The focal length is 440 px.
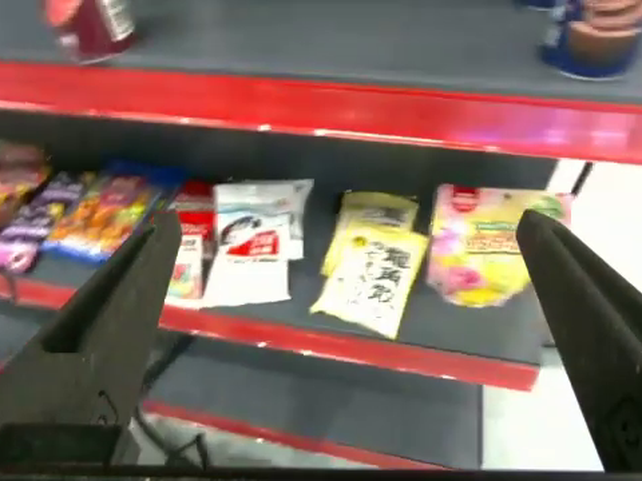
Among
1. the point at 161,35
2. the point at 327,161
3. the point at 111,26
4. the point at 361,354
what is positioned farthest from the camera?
the point at 327,161

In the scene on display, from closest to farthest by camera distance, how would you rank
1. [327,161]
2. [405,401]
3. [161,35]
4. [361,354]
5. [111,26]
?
1. [111,26]
2. [161,35]
3. [361,354]
4. [327,161]
5. [405,401]

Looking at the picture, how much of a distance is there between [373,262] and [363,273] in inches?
1.15

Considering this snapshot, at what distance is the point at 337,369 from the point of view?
3.532ft

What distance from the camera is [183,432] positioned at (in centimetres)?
106.9

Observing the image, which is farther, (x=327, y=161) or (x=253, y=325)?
(x=327, y=161)

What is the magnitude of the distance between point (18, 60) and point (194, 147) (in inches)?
18.58

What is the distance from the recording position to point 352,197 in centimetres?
82.9

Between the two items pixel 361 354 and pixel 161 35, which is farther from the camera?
pixel 361 354

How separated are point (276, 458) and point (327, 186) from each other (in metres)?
0.662

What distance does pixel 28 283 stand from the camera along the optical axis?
30.29 inches

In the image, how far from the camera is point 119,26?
0.355m

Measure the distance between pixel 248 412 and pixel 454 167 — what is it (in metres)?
0.710

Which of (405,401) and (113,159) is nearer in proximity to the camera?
(113,159)

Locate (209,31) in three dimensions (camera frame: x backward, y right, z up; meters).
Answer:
(-0.404, -0.103, 0.192)

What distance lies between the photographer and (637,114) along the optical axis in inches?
12.09

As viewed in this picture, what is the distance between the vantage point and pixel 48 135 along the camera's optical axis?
0.919 metres

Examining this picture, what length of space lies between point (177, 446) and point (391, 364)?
671mm

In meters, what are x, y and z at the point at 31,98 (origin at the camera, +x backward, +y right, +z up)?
(-0.403, -0.268, 0.132)

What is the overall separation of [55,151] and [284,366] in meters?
0.714

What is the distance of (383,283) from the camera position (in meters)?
0.704

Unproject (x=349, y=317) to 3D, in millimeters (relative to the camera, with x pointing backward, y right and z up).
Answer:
(-673, 43, -117)

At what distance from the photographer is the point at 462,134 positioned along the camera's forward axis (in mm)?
333
